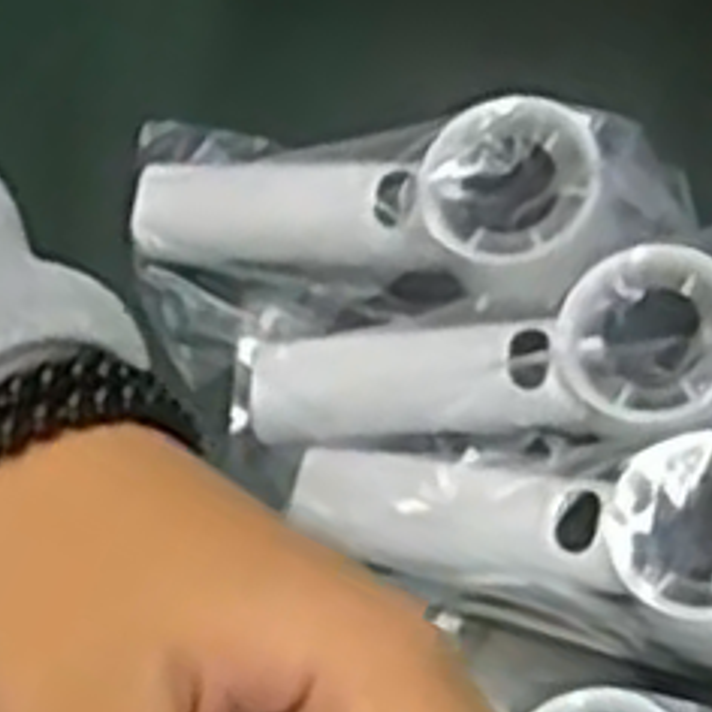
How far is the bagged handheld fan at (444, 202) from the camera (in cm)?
59.6
